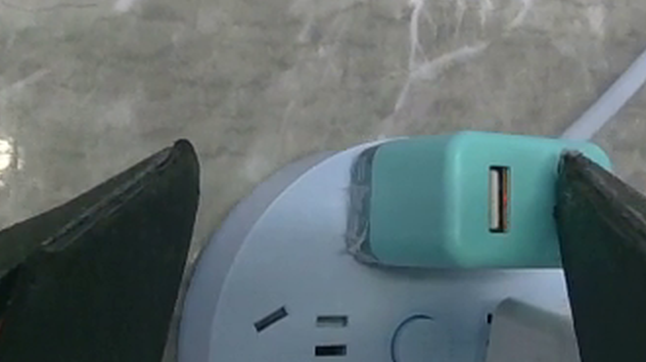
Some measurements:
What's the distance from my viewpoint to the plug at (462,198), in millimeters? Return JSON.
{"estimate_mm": 140}
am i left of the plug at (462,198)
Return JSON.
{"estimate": true}
